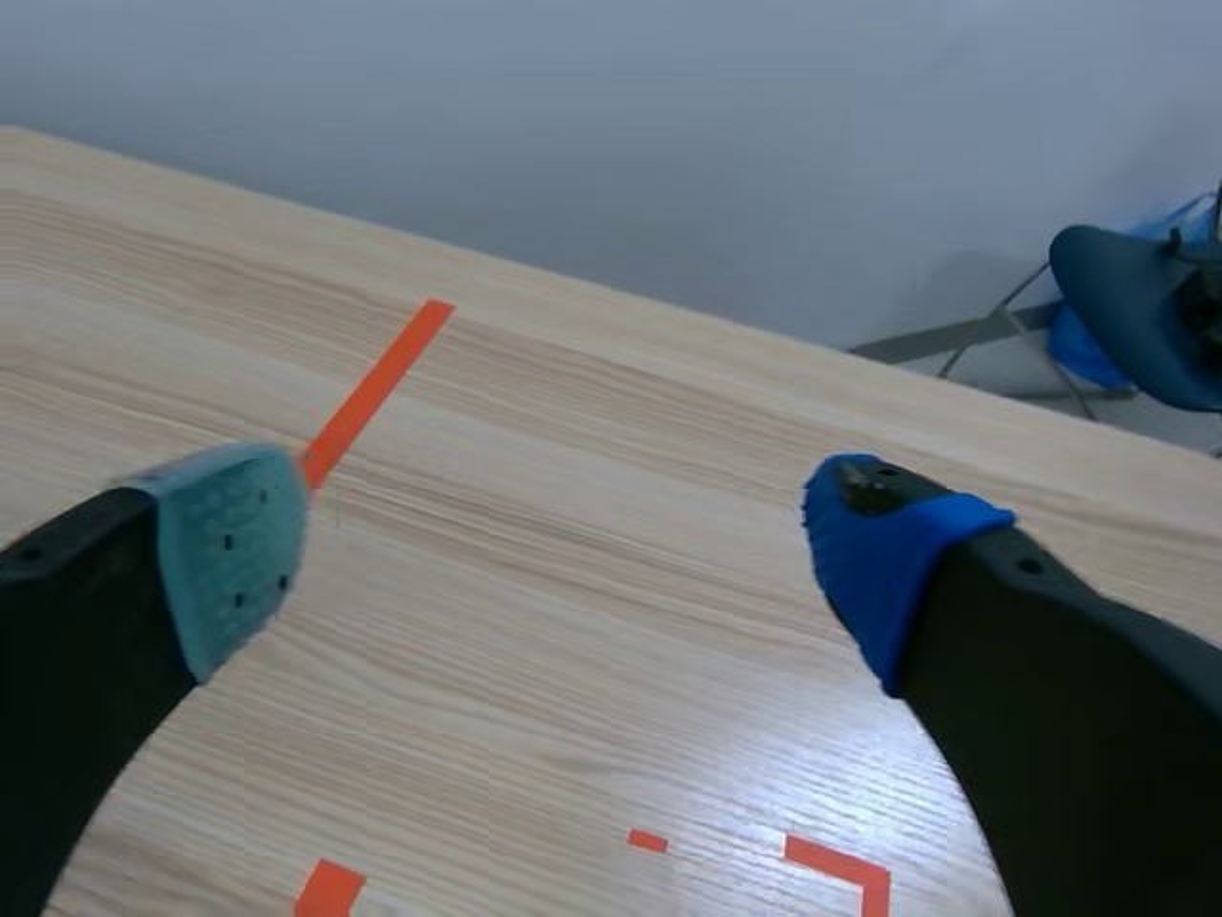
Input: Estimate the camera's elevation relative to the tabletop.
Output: 32.4 centimetres
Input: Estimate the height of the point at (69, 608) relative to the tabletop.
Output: 24.5 centimetres
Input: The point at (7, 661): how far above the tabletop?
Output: 24.7 centimetres
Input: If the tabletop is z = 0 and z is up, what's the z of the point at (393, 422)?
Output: 0.0 centimetres
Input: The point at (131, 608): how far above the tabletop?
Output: 23.8 centimetres
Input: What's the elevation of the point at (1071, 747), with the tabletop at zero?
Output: 25.8 centimetres
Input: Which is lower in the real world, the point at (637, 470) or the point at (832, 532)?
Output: the point at (637, 470)
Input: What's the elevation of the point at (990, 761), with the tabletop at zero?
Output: 24.5 centimetres
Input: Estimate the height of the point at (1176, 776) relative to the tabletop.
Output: 26.7 centimetres
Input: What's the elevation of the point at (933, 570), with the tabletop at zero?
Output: 25.2 centimetres
